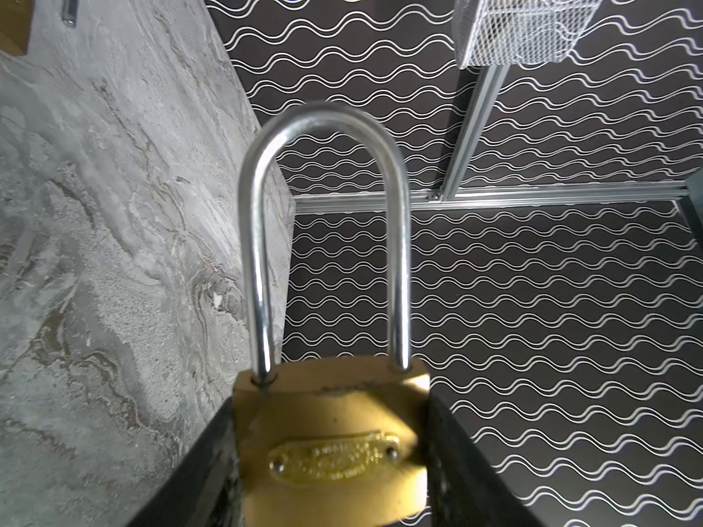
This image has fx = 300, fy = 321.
Input: So how far away from us is the spot at pixel (x=85, y=220) in this picture in cm? Round it.
Output: Roughly 20 cm.
Input: Looking at this photo, is the spot at pixel (x=153, y=454) or the spot at pixel (x=16, y=309) farther from where the picture was taken?
Output: The spot at pixel (x=153, y=454) is farther.
Input: how far away is the spot at pixel (x=231, y=171) from the camera in this shot
Measure in cm. Round it.
Output: Close to 41 cm.
Input: Give the range difference of the spot at pixel (x=608, y=375) relative to the spot at pixel (x=187, y=105). Measure in cm. Round it.
Output: Roughly 30 cm farther from the camera.
Input: What depth does the camera see the spot at pixel (x=601, y=364) at in cm? Round it.
Output: Close to 62 cm.
Input: Taking depth into account, what's the distance between the spot at pixel (x=16, y=309) and the spot at pixel (x=601, y=364) in cm? Round it.
Output: About 84 cm.
